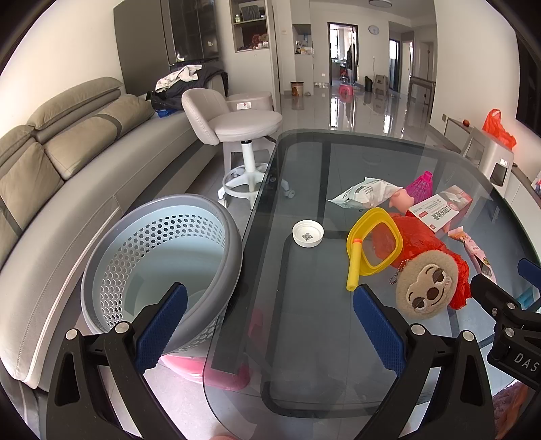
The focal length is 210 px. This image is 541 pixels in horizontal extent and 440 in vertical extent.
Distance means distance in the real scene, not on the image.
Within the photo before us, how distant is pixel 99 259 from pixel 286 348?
0.315 m

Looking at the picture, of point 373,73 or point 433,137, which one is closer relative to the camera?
point 433,137

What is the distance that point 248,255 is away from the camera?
26.4 cm

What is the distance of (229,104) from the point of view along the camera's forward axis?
0.948 m

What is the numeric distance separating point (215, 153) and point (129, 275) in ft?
3.259

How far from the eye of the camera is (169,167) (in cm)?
76.0

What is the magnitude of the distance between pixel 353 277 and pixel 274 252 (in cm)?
10.6

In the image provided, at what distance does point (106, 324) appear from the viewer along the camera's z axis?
191 mm

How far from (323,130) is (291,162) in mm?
228

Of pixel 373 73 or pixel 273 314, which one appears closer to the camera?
pixel 273 314

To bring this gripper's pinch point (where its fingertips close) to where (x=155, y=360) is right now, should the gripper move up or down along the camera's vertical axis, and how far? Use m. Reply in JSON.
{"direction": "down", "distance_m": 0.020}

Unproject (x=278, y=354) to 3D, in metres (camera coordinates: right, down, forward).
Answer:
(0.008, 0.125, 0.176)

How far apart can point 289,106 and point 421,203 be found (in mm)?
3043

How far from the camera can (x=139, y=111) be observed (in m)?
0.921

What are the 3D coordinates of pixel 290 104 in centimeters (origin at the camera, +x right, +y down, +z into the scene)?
(31.5, -194.0, 286.4)

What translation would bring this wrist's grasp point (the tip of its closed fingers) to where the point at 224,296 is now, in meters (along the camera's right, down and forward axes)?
(-0.046, 0.034, 0.065)

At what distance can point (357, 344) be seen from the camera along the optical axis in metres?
0.174

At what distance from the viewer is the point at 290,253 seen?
10.36 inches

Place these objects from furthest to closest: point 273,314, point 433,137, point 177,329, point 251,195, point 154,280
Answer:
1. point 433,137
2. point 251,195
3. point 154,280
4. point 273,314
5. point 177,329

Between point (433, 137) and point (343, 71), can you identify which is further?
point (343, 71)

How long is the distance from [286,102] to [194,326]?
11.492 feet

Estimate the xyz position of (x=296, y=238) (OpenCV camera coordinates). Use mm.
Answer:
(32, 15, 257)

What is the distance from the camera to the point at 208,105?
2.550 ft

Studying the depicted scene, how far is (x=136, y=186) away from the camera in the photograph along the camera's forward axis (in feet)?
1.816

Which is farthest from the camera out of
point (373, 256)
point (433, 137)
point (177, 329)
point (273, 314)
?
point (433, 137)

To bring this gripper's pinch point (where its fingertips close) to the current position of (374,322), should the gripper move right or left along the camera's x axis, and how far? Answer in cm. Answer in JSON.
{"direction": "right", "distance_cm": 4.9}

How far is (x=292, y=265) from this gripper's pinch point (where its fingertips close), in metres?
0.124
